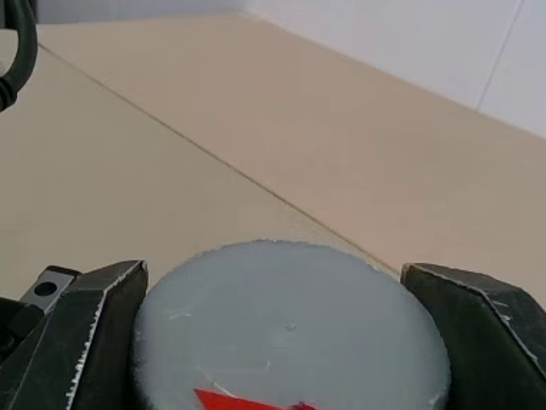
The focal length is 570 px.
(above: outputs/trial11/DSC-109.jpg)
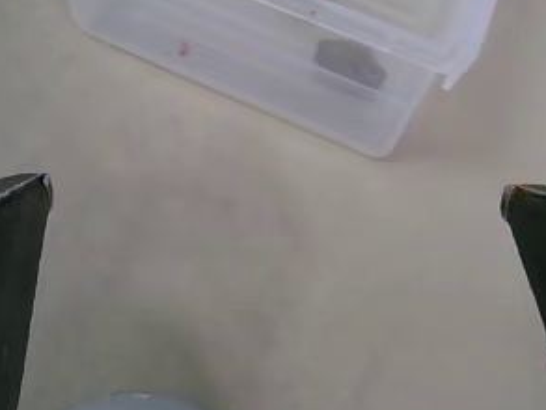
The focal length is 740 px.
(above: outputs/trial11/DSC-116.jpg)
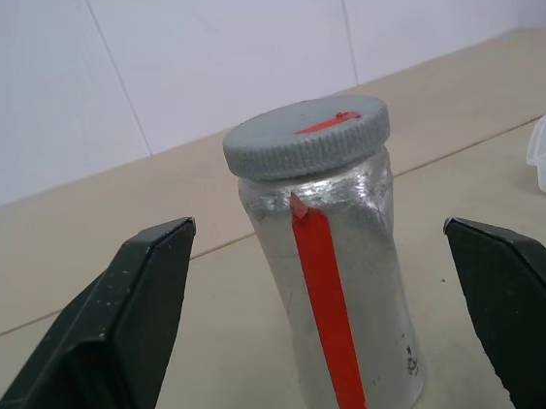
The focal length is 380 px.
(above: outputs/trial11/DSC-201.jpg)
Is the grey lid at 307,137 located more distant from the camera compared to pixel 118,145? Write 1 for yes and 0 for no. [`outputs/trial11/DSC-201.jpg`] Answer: 0
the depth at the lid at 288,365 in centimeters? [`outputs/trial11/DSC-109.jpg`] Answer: 7.5
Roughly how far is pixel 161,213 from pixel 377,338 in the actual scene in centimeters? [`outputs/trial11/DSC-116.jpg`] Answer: 5.9
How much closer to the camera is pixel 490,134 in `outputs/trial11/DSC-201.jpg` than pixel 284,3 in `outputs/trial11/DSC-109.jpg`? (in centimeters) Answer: 51.5
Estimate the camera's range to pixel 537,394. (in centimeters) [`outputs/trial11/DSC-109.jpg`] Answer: 6.4
